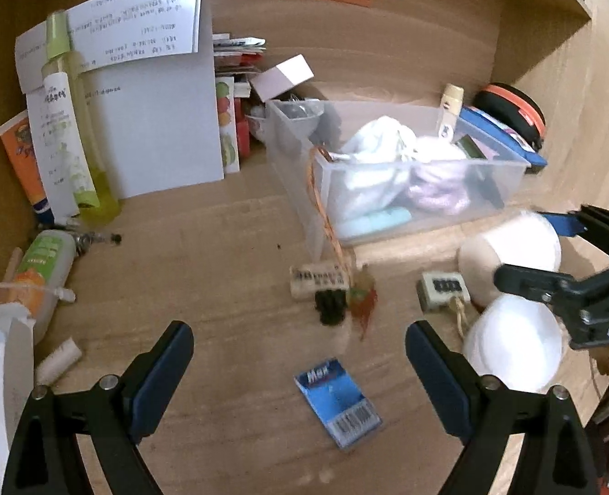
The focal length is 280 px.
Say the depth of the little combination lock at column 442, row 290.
173mm, roughly.
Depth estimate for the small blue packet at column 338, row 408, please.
124mm or so.
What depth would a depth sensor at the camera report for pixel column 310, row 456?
I'd say 111mm.
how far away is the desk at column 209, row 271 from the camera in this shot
197mm, roughly.
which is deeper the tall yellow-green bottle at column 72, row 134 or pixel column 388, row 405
The farther one is the tall yellow-green bottle at column 72, row 134.
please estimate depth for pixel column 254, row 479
About 100mm.
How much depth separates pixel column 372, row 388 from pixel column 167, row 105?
78mm.
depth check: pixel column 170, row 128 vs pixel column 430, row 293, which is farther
Probably pixel column 170, row 128.
